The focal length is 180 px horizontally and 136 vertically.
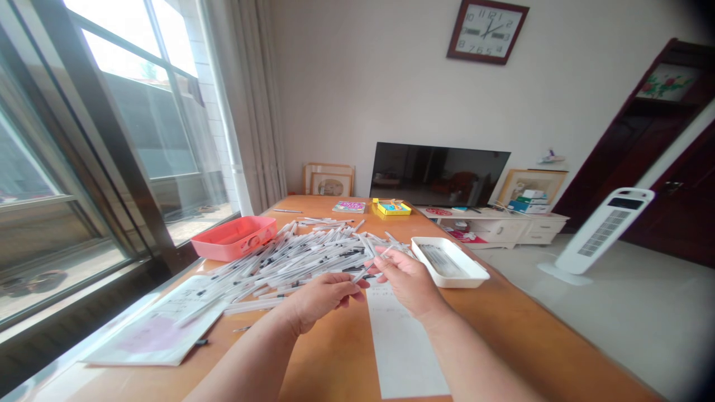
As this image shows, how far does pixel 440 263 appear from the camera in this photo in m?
0.49

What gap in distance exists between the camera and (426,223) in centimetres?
85.9

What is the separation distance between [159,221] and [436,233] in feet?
3.81

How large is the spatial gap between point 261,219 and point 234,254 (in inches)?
8.02

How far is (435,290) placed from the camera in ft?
0.84

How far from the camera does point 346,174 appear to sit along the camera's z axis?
178.0 cm

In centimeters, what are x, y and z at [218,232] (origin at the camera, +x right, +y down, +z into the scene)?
(-42.9, 10.4, 54.3)

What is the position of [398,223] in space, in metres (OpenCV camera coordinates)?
(0.184, 0.108, 0.840)

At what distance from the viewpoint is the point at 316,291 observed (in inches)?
10.13

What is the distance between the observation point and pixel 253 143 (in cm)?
103.0

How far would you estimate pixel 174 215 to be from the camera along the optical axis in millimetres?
2608

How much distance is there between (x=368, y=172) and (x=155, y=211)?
1347 millimetres

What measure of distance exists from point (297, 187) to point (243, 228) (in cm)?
135.3

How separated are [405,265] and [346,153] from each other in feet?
5.10

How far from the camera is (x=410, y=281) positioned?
26.2 centimetres

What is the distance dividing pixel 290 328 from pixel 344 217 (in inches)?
25.58

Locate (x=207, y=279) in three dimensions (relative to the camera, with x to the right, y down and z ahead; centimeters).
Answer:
(-34.2, 22.1, 40.2)

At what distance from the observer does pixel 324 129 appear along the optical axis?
1.42m
